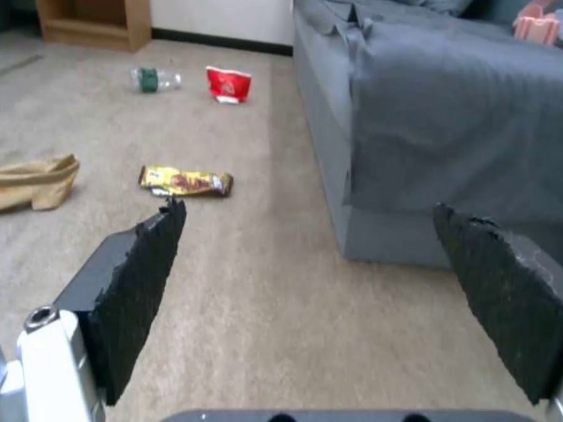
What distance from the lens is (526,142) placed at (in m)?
0.438

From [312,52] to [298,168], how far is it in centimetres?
23.0

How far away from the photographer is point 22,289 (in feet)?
1.518

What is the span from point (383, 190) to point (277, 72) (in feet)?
3.954

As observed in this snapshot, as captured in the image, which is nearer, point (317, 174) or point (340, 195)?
point (340, 195)

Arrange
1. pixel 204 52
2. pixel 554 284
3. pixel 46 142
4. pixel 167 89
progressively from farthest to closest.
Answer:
pixel 204 52, pixel 167 89, pixel 46 142, pixel 554 284

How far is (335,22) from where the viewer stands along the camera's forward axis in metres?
0.561

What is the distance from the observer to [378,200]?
0.472 m

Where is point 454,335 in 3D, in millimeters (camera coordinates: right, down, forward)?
(282, 152, 491)

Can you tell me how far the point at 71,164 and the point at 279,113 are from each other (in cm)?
68.4

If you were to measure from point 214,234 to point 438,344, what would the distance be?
42.0cm

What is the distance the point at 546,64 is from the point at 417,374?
38.0 centimetres

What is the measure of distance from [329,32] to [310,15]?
1.081 feet

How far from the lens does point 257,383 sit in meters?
0.399

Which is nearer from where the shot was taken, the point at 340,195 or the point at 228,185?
the point at 340,195

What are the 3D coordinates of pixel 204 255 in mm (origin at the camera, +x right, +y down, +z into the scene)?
(-140, 61, 559)

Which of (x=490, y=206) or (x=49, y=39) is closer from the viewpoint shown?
(x=490, y=206)

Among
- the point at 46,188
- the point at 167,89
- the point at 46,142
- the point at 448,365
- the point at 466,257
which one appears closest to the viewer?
the point at 466,257

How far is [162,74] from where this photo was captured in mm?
1143

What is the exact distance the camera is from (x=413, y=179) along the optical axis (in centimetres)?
45.7

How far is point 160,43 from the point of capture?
5.567 ft

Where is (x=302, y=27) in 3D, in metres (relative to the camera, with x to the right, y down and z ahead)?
(0.074, -0.468, 1.038)

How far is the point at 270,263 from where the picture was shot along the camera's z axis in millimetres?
565
